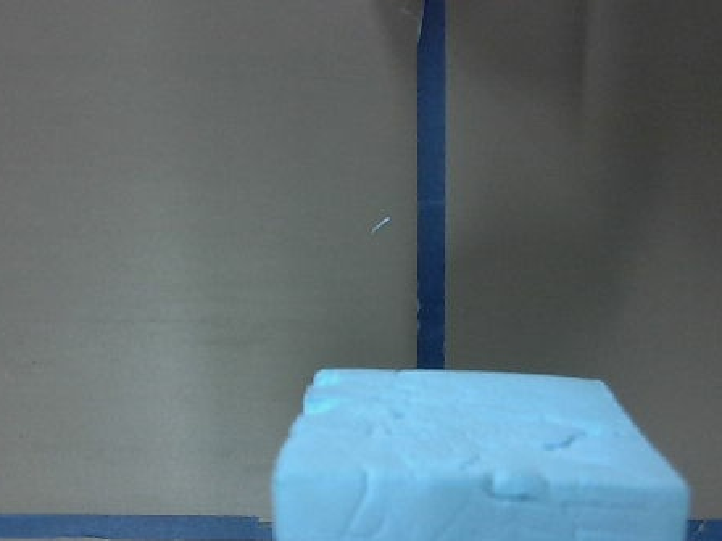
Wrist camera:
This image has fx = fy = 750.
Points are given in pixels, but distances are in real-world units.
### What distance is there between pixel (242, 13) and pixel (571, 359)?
16.7 cm

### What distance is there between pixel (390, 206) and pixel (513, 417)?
15.1 cm

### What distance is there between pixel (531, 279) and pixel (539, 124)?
5.4 cm

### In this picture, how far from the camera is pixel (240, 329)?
27.2 cm

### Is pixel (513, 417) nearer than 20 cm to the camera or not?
Yes

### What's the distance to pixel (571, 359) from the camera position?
26.5 cm

